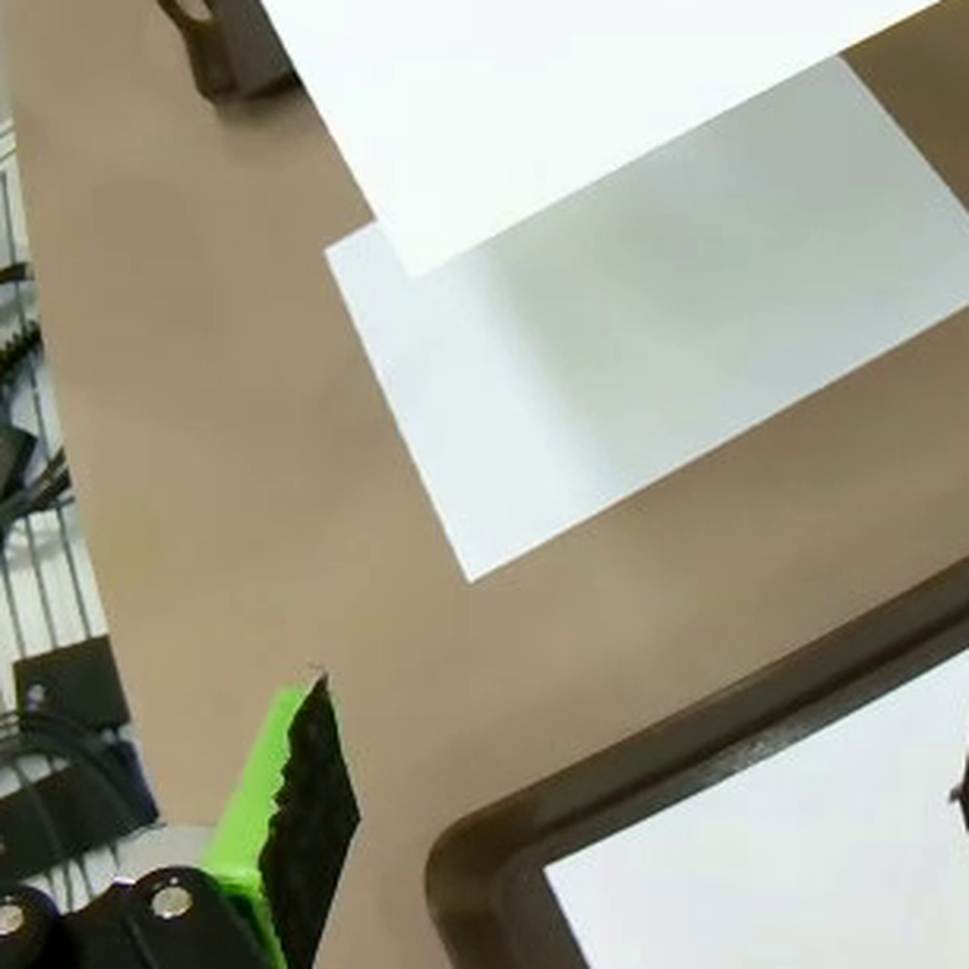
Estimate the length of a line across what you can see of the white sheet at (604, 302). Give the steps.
Real size: about 25.7 cm
Edge pixels: (394, 418), (903, 138)
Size in the image = sqrt((903 - 394)^2 + (418 - 138)^2) = 581 px
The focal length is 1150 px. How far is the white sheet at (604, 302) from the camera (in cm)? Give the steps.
Depth = focal length * real size / size in the image = 1150 * 25.7 / 581 = 50.9 cm
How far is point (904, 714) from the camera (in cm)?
40.0
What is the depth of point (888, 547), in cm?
42.6
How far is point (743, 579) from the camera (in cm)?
43.8
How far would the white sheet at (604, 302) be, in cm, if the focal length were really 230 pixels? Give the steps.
Depth = focal length * real size / size in the image = 230 * 25.7 / 581 = 10.2 cm
